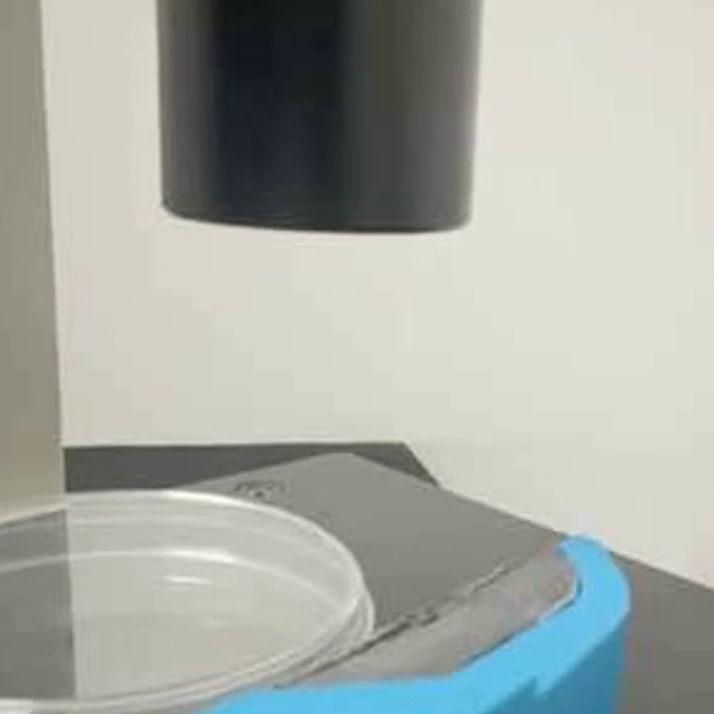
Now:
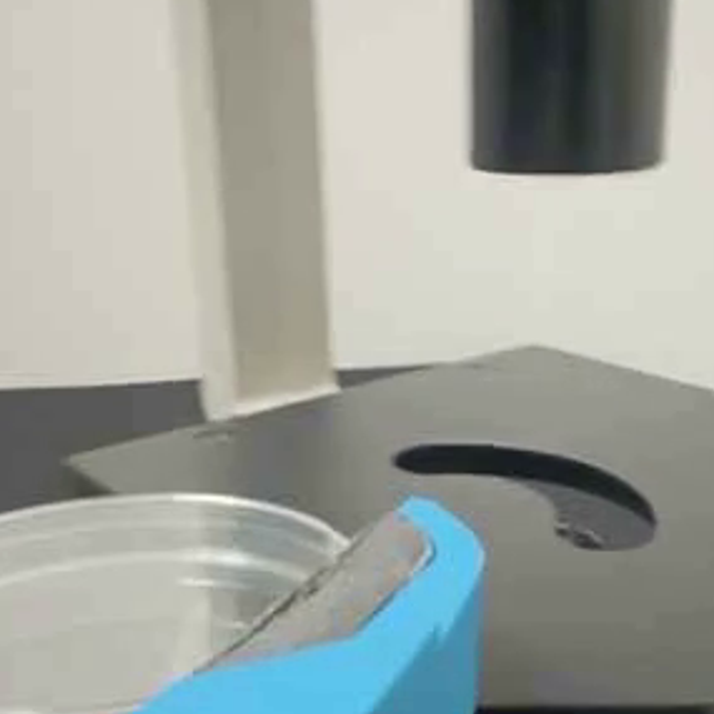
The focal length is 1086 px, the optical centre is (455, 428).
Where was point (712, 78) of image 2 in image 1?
out of view
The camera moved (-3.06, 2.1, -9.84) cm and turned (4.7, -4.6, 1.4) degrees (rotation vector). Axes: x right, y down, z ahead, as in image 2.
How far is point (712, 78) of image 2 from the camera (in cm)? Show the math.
In image 1: out of view, so can't triangulate
Estimated depth ≈ 79.6 cm
